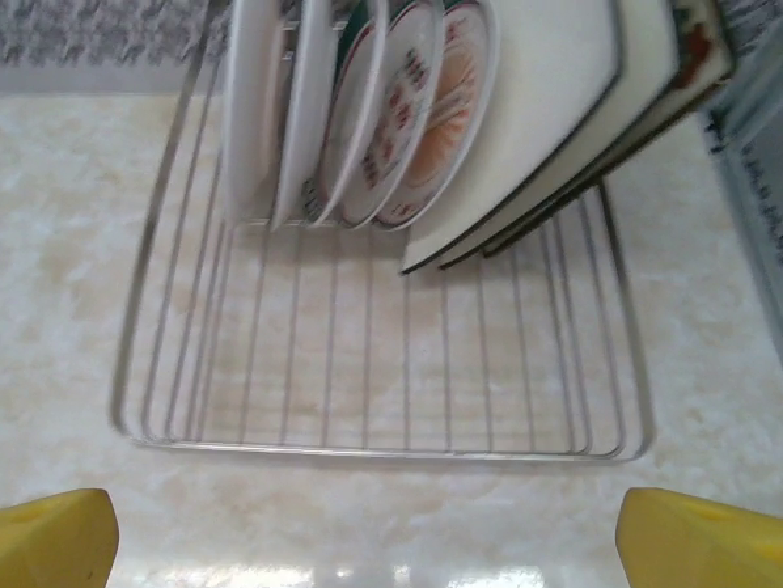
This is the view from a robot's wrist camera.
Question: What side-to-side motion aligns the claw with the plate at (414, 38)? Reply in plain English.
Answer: Approximately 0.039 m to the right.

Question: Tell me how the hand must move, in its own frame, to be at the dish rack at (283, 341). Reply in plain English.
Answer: Using the gripper's own axes, the move from the fingertips to the dish rack at (283, 341) is 0.066 m to the left, 0.130 m down and 0.309 m forward.

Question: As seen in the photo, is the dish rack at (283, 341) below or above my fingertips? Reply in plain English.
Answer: In the photo, the dish rack at (283, 341) is above the fingertips.

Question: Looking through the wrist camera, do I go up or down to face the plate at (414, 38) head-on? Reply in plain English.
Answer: Shift up, then it points at the plate at (414, 38).

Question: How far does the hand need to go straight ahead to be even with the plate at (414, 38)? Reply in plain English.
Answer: 0.378 m.

